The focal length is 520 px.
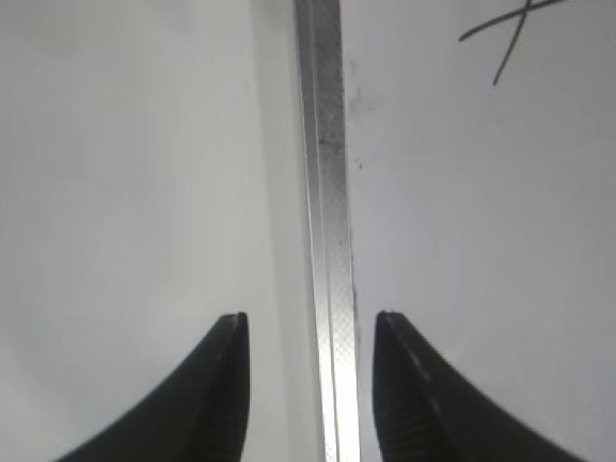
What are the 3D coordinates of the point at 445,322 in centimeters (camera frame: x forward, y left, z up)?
(26.8, -6.9, -4.6)

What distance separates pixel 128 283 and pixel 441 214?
15.3cm

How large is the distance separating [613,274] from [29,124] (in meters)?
0.281

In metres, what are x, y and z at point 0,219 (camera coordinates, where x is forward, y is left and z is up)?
(0.242, 0.142, 0.005)

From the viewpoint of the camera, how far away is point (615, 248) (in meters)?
0.257

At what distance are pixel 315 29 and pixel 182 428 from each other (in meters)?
0.185

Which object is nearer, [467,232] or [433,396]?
[433,396]

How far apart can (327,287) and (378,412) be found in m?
0.146

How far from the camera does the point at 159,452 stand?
2.67 inches

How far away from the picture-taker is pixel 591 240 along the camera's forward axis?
0.255 metres

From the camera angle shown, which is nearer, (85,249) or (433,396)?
(433,396)

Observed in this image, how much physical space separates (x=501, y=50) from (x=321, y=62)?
7.6cm

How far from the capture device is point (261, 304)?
262 millimetres

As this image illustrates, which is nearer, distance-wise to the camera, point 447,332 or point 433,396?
point 433,396

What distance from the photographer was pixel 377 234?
9.86 inches

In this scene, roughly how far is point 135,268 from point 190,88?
3.56 inches

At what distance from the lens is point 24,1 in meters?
0.211

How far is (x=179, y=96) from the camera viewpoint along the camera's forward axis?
0.743 feet

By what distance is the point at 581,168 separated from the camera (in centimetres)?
24.3

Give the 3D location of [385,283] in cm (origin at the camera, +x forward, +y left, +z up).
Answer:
(25.9, -3.8, -2.6)

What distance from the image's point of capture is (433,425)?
7.6 centimetres
